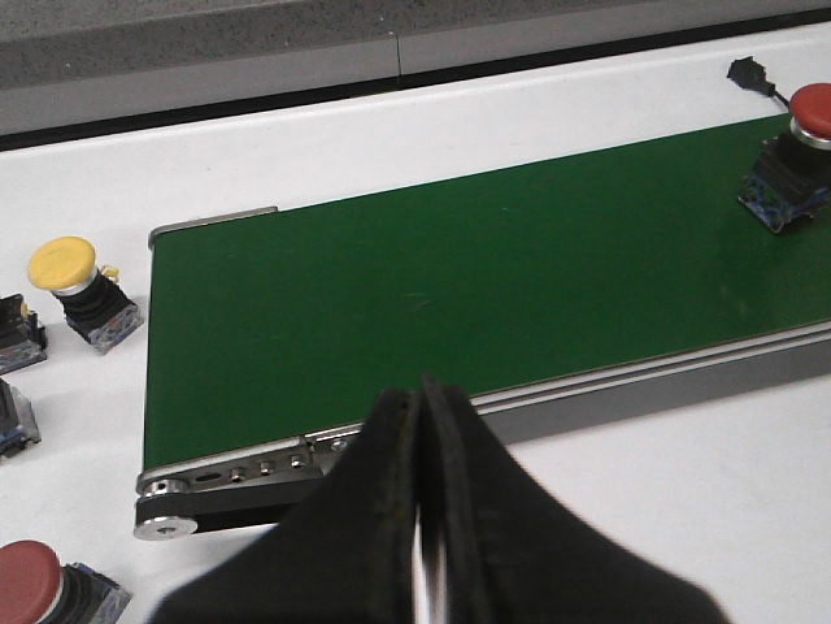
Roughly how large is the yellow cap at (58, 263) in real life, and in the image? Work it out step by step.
Actual size: about 3.6 cm
Endpoints: (30, 263), (94, 263)
Apparent size = 94 - 30 = 64 px
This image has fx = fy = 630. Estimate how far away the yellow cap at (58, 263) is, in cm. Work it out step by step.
Distance = focal length * actual size / apparent size = 630 * 3.6 / 64 = 35.4 cm
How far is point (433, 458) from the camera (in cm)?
9.9
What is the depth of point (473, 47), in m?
0.551
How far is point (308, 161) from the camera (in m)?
0.515
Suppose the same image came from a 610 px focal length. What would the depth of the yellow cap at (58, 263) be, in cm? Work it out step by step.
Distance = focal length * actual size / apparent size = 610 * 3.6 / 64 = 34.3 cm
